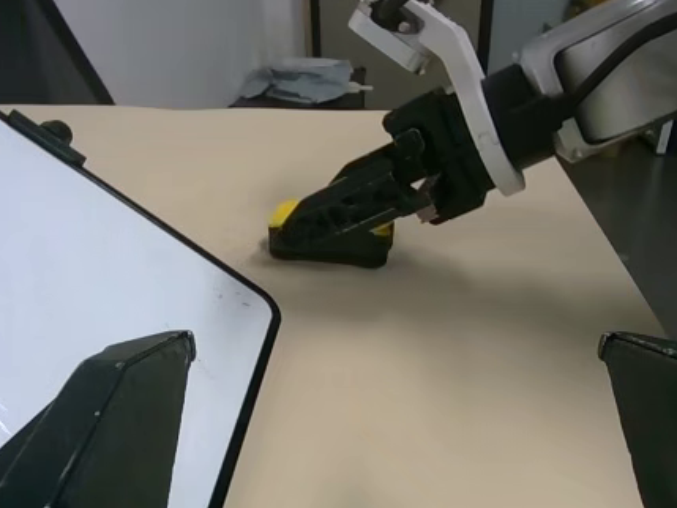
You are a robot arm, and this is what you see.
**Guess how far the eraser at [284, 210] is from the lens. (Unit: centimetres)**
36.7 centimeters

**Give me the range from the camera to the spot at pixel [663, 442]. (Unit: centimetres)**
8.1 centimeters

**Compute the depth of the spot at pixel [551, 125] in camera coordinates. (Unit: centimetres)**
29.0 centimeters

